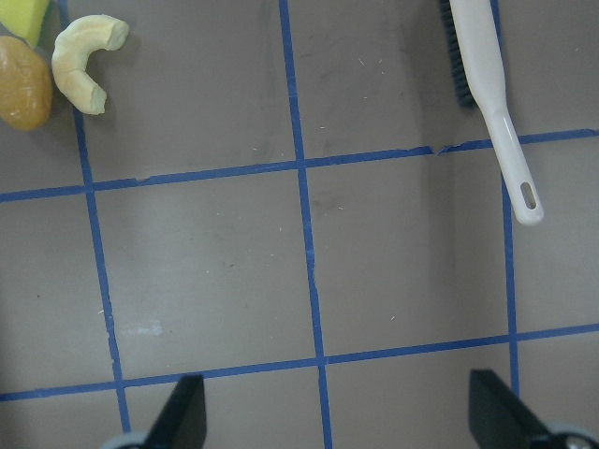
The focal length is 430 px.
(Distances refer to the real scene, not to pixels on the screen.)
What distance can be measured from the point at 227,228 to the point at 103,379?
239 mm

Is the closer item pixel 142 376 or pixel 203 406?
pixel 203 406

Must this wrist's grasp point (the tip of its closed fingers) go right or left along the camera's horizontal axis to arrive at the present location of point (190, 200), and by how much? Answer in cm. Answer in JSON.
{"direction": "left", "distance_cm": 13.9}

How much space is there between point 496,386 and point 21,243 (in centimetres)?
53.3

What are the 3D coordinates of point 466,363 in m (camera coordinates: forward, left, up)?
(0.535, -0.204, -0.169)

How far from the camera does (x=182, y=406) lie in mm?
123

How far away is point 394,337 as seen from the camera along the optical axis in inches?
20.79

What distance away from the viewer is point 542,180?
1.672 feet

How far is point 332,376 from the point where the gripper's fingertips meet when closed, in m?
0.393

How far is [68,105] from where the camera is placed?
1.598 feet

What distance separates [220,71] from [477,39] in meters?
0.273

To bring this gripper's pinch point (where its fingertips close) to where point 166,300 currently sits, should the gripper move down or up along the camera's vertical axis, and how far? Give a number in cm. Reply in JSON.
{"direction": "down", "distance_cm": 3.0}

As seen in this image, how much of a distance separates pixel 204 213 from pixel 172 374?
0.200 metres

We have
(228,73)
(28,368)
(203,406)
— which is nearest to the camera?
(203,406)

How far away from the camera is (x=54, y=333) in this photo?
20.27 inches

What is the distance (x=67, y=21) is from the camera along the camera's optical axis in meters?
0.478

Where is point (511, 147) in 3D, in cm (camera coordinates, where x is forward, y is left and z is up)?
(43.2, -21.0, 7.9)

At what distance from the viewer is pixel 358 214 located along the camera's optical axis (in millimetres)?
509

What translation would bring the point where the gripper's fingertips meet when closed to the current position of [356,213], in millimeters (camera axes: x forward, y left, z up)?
(348, -53, 72)

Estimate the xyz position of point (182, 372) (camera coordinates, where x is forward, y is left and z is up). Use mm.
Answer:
(526, 144, -178)

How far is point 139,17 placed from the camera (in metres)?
0.478

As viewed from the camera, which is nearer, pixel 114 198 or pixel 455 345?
pixel 114 198

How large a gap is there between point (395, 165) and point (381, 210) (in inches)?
2.18

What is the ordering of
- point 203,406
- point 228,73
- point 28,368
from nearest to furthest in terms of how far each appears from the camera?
point 203,406 → point 228,73 → point 28,368

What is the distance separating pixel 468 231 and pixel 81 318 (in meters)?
0.469

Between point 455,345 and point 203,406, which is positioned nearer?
point 203,406

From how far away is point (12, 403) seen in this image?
0.524 metres
